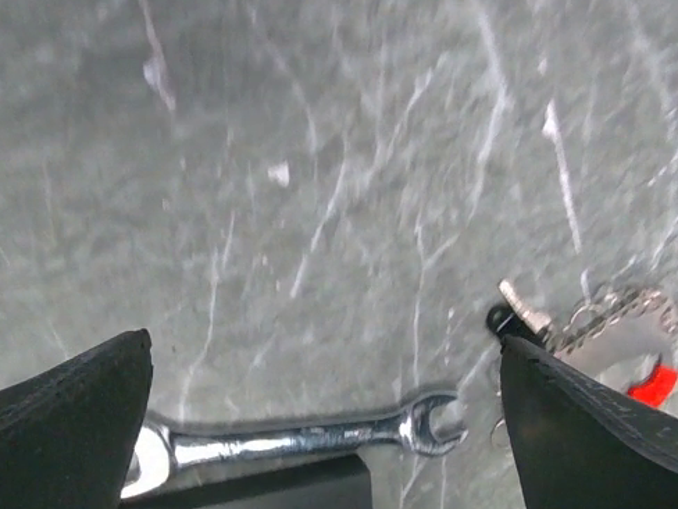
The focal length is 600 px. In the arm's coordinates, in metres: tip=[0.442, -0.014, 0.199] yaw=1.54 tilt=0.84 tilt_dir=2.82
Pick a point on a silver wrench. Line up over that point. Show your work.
Silver wrench: at (171, 451)
Going straight down, the gripper lands at: (230, 272)
Error right in the picture ≈ -0.033 m
Error up in the picture ≈ -0.097 m
Picture right, in the arm's axes = (cos(yaw), sin(yaw)) = (cos(1.54), sin(1.54)) = (0.031, 1.000)
Picture up, in the arm's axes = (-sin(yaw), cos(yaw)) = (-1.000, 0.031)
Move = error right × picture right + error up × picture up = -0.033 × (0.031, 1.000) + (-0.097) × (-1.000, 0.031) = (0.096, -0.036) m
Goal = tip + move = (0.442, -0.014) + (0.096, -0.036) = (0.538, -0.050) m
Length of the move = √(0.096² + (-0.036)²) = 0.103 m
Lined up before the move (within 0.02 m)? 0.103 ≥ 0.02, so no
